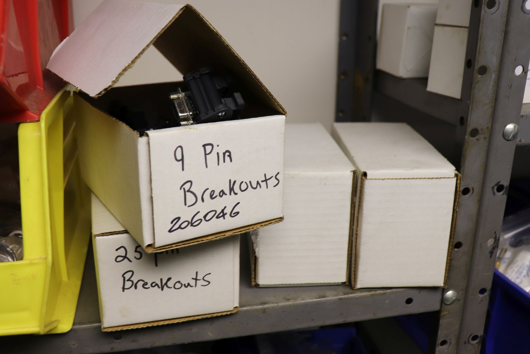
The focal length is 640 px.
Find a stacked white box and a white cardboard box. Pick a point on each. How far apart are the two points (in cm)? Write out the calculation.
Stacked white box: at (309, 214), depth ≈ 61.3 cm
White cardboard box: at (399, 205), depth ≈ 60.6 cm
Difference in the image plane ≈ 8.5 cm
Depth difference = 61.3 - 60.6 = 0.7 cm
Distance = √(difference in the image plane² + depth difference²) = √(8.5² + 0.7²) = 8.5 cm
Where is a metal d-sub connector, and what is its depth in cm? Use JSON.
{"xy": [182, 107], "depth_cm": 53.3}
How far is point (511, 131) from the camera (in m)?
0.592
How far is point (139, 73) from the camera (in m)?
0.802
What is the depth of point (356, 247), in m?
0.625
